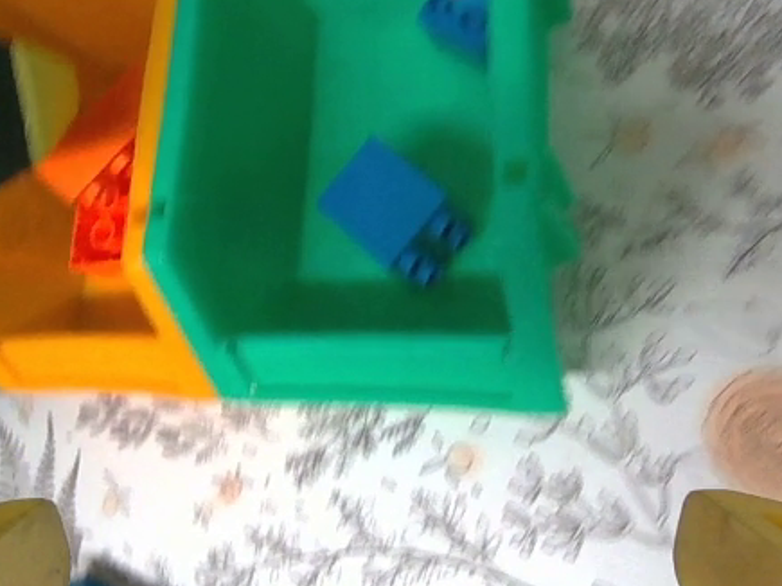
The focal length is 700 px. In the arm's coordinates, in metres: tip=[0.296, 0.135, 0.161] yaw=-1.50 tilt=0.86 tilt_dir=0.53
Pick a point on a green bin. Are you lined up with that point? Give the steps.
Green bin: pixel (376, 371)
Spot straight below the gripper: (585, 497)
Error right in the image ≈ -0.051 m
Error up in the image ≈ 0.040 m
Image right, in the arm's axes = (cos(yaw), sin(yaw)) = (cos(-1.50), sin(-1.50)) = (0.071, -0.997)
Image up, in the arm's axes = (-sin(yaw), cos(yaw)) = (0.997, 0.071)
Move = error right × image right + error up × image up = -0.051 × (0.071, -0.997) + 0.040 × (0.997, 0.071) = (0.036, 0.054) m
Goal = tip + move = (0.296, 0.135) + (0.036, 0.054) = (0.332, 0.189) m
Distance to move = √(0.036² + 0.054²) = 0.065 m
Lined up (within 0.02 m)? 0.065 ≥ 0.02, so no
